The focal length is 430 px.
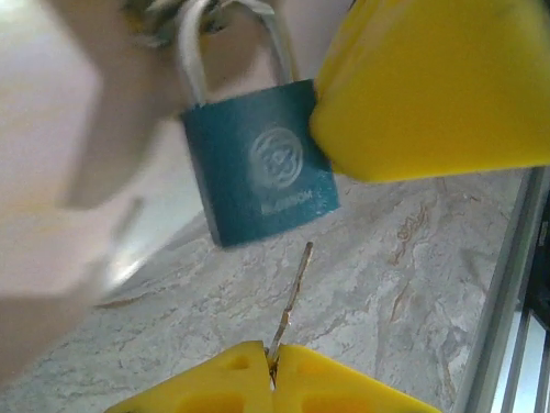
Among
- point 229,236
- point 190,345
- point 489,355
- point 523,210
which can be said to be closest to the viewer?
point 229,236

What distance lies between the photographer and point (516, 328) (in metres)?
0.338

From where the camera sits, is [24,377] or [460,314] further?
[460,314]

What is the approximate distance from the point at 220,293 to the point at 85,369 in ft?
0.226

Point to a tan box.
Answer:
[10,198]

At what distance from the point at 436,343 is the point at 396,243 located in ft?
0.229

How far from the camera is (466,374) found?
0.283 meters

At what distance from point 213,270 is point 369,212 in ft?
0.433

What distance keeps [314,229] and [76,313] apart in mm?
143

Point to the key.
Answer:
(294, 290)

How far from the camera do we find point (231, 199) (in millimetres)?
70

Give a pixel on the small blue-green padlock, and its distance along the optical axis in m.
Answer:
(259, 169), 0.069 m

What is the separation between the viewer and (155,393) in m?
0.070

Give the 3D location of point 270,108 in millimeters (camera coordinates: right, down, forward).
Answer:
(-1, -16, 70)

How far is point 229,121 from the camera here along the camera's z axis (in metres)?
0.069

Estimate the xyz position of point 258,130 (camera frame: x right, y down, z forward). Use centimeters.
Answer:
(-0.3, -1.2, 6.9)

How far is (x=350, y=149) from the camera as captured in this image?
70 millimetres

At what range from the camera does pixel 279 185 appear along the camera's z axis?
0.229ft

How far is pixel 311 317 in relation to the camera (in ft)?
0.767

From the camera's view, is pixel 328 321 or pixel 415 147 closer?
pixel 415 147
